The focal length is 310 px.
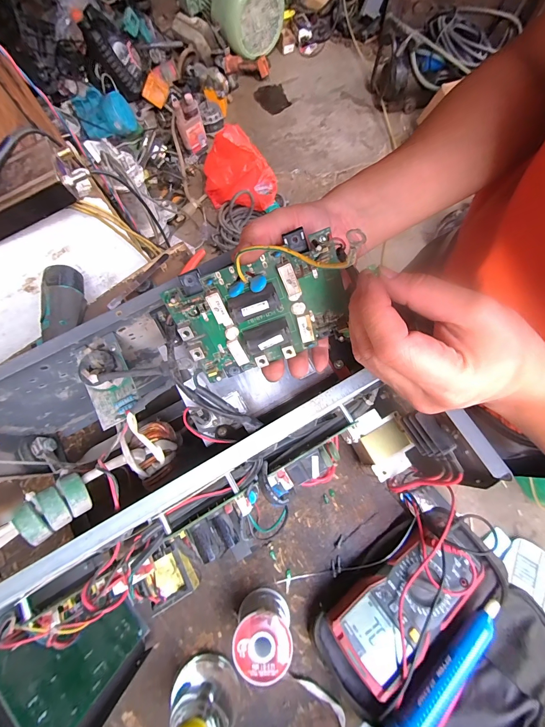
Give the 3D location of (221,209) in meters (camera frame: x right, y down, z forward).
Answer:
(-0.235, -0.712, 1.436)

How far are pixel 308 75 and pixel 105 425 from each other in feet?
7.157

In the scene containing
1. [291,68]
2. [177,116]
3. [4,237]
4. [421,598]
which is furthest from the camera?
[291,68]

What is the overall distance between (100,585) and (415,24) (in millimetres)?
2258

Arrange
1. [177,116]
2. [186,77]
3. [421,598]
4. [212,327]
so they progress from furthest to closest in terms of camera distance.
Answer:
1. [186,77]
2. [177,116]
3. [421,598]
4. [212,327]

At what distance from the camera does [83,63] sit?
139.2cm

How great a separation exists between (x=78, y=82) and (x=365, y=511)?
6.479 ft

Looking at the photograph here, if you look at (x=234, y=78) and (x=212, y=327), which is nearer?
(x=212, y=327)

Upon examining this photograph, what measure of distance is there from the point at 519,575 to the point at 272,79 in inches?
98.87

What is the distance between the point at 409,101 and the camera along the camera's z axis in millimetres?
1545

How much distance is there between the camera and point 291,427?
0.863 feet

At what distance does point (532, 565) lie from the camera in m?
1.108

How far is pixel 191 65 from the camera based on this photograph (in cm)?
158.5

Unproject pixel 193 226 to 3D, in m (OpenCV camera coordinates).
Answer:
(-0.371, -0.643, 1.463)

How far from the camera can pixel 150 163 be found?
1493mm

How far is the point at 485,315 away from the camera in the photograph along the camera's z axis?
17.7 cm

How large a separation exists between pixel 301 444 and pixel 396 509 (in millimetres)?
229

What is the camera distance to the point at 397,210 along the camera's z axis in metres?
0.275

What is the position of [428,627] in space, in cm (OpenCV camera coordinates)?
(17.2, 29.0, 34.2)

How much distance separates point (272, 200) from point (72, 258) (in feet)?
3.560

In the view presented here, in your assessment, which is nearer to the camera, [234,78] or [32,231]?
[32,231]

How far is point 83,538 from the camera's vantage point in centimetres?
24.0

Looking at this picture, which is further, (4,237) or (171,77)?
(171,77)
